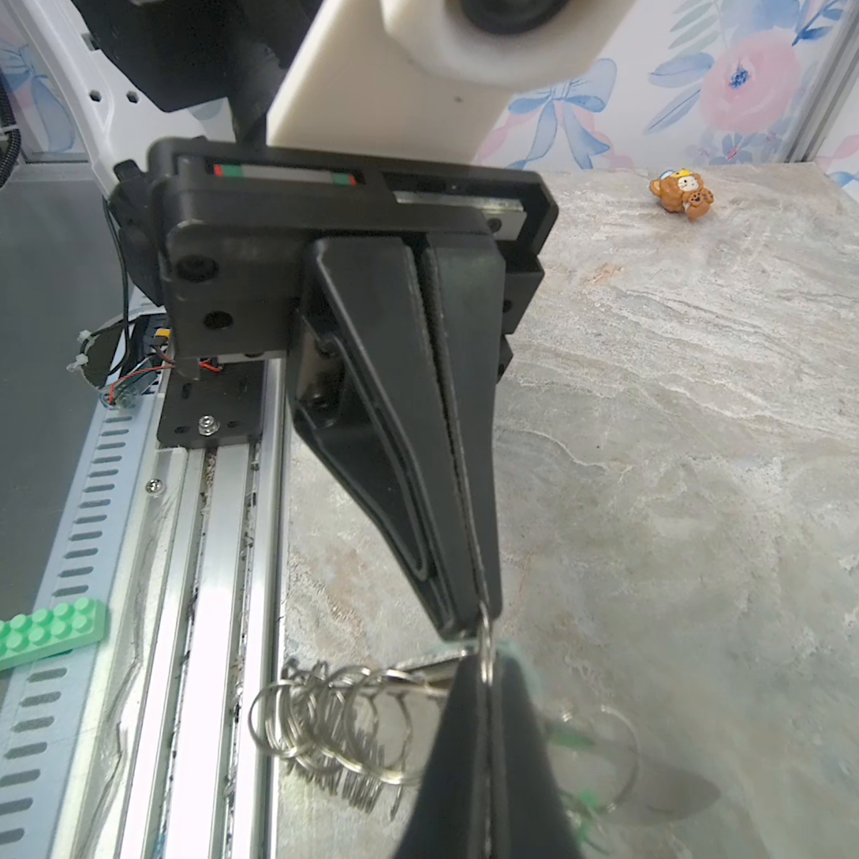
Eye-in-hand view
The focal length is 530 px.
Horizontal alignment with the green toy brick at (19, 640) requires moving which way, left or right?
Left.
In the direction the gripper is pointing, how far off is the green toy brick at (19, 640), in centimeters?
13.0 cm.
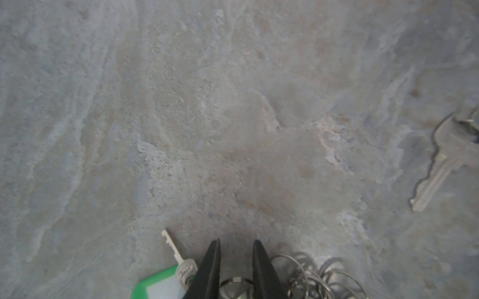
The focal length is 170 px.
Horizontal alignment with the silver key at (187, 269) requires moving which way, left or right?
Left.
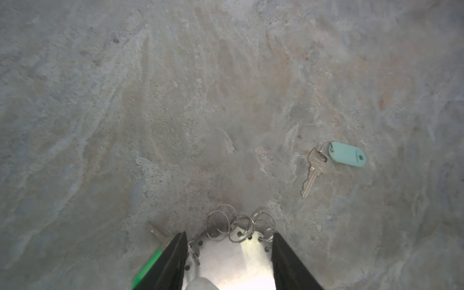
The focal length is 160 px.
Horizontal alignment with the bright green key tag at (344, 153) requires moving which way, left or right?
Right.
